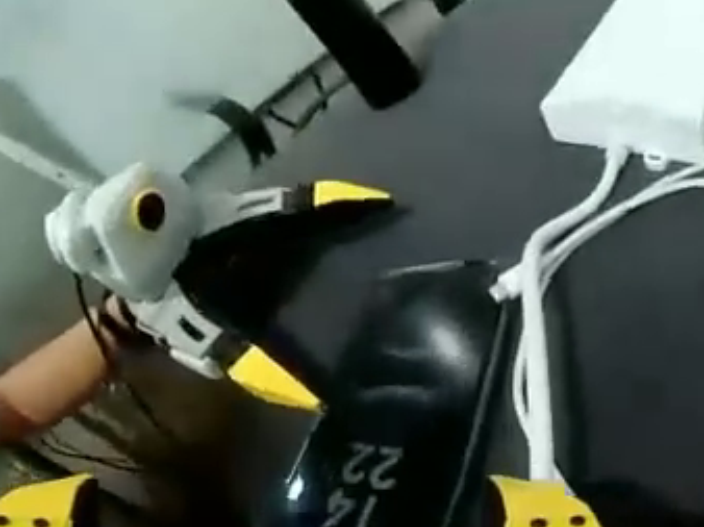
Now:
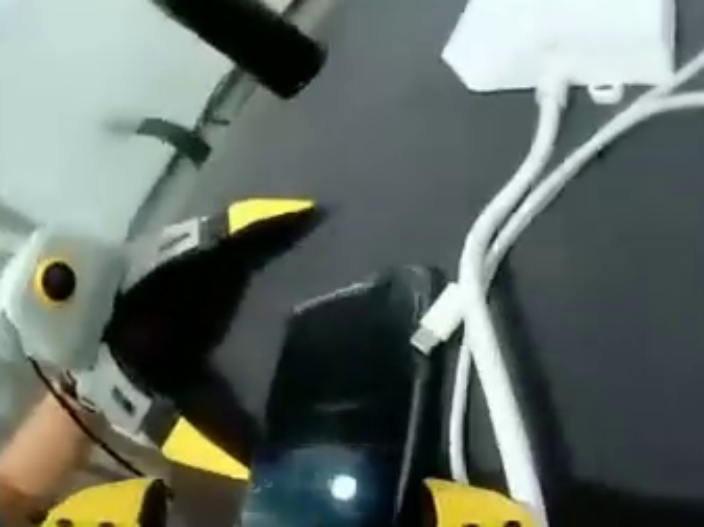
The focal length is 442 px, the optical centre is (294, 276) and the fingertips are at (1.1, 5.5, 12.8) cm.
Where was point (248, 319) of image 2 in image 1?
[321, 281]
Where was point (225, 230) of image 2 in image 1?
[310, 202]
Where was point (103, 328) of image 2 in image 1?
[176, 265]
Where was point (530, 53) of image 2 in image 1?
[605, 119]
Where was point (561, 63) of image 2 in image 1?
[626, 132]
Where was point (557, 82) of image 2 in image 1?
[620, 146]
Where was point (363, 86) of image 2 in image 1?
[456, 114]
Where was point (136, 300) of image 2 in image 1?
[208, 248]
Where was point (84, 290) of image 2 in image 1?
[169, 225]
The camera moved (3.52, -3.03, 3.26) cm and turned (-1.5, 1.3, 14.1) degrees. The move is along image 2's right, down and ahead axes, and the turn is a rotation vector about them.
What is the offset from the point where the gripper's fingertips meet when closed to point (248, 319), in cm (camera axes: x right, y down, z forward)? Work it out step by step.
In image 1: (321, 281)
Lens distortion: small
Without the rotation = (321, 281) rotated by (1.5, -1.3, -14.1) degrees = (310, 264)
Parallax in x = 310 - 248 = 62 px
Pixels from centre = 310 - 294 = 16 px
Depth = (focal length · move right - pixels from centre · move ahead) / parallax = (442 · 3.52 - 16 · 3.26) / 62 = (1555.84 - 52.16) / 62 = 1503.68 / 62 = 24.3 cm
Right of the camera = (x - centre x) · depth / focal length = (248 - 294) · 24.3 / 442 = -2.5 cm
Down from the camera = (y - centre y) · depth / focal length = (319 - 276) · 24.3 / 442 = 2.4 cm
Offset = (right, down, depth) - fingertips = (-2.5, 2.4, 24.3) - (1.1, 5.5, 12.8) = (-3.6, -3.1, 11.5) cm
Would closing now pinch that exact spot? no
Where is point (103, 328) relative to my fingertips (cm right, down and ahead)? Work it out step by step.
In image 1: (176, 265)
Lens distortion: too large to triangulate
Depth ≈ 23.9 cm
Right of the camera ≈ -11.2 cm
Down from the camera ≈ 3.0 cm
Offset = (right, down, depth) - fingertips = (-11.2, 3.0, 23.9) - (1.1, 5.5, 12.8) = (-12.3, -2.5, 11.1) cm
Would closing now pinch that exact spot? no
